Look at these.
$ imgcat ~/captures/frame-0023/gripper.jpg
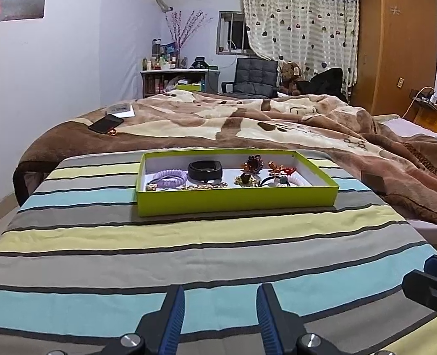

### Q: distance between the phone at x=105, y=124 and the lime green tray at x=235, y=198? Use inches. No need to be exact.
31 inches.

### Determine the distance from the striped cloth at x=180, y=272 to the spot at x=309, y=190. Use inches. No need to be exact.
8 inches.

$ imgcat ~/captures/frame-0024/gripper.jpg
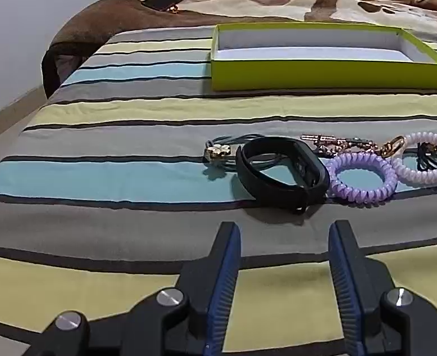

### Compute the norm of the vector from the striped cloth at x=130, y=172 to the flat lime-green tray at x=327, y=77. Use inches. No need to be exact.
9 inches.

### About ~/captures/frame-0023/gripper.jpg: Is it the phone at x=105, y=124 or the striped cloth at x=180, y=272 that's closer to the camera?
The striped cloth.

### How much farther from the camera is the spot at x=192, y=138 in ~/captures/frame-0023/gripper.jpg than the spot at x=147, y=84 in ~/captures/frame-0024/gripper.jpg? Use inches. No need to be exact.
18 inches.

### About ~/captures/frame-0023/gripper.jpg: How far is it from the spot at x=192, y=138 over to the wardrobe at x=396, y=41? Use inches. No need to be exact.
76 inches.

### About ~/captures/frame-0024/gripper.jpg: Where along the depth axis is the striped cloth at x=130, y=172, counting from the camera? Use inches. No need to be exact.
10 inches.

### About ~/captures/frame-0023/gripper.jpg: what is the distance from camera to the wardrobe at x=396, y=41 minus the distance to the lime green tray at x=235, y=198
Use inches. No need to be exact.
46 inches.

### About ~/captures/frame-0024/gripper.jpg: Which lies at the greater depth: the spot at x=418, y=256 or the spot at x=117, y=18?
The spot at x=117, y=18.

